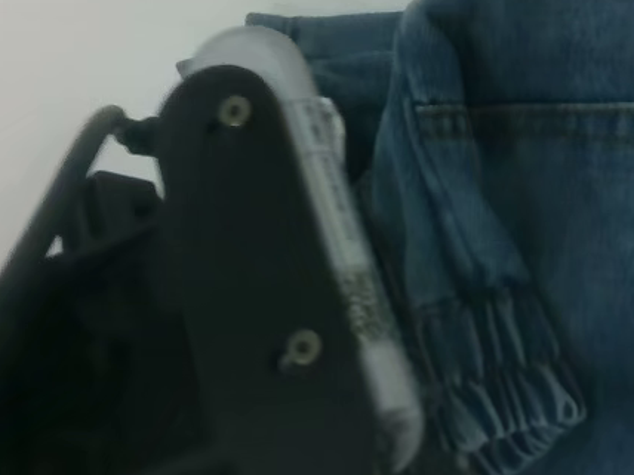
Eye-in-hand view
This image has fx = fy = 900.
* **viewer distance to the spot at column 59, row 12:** 457 millimetres
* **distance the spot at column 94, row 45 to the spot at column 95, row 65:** 11 millimetres
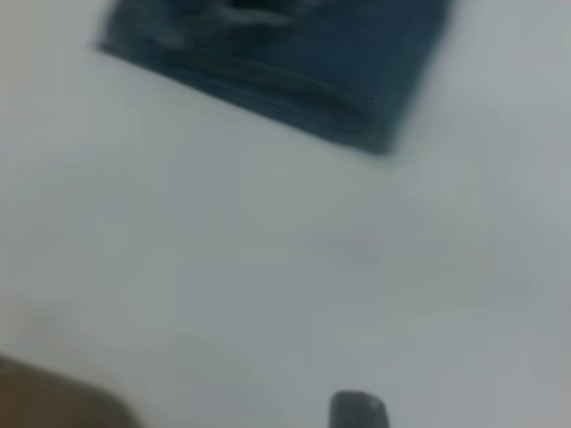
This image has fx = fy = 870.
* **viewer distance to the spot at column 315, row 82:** 560 millimetres
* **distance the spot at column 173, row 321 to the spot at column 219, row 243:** 56 millimetres
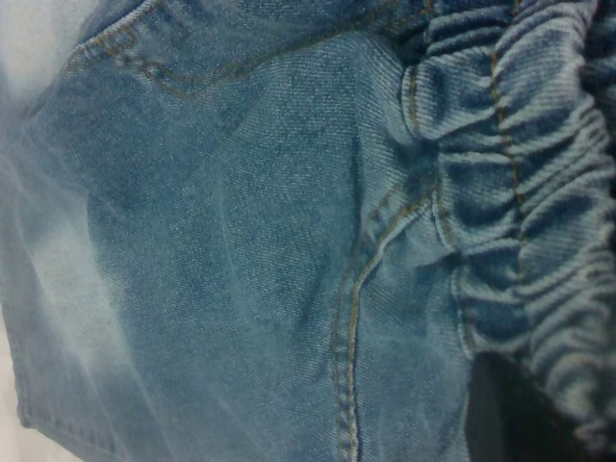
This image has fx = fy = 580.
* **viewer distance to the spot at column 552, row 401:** 104 millimetres
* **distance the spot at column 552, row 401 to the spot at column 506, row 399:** 9 millimetres
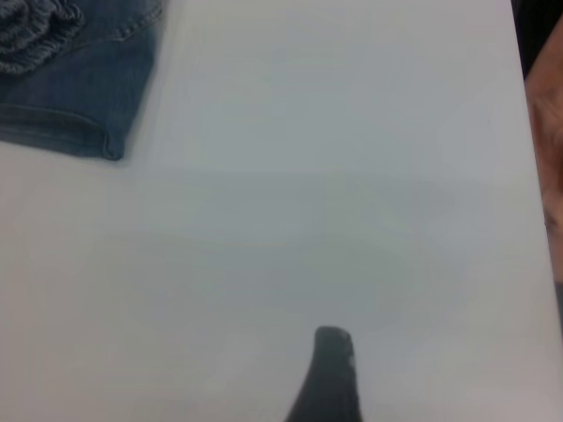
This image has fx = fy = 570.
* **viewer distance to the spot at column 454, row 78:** 531 millimetres
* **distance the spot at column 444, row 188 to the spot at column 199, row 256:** 209 millimetres
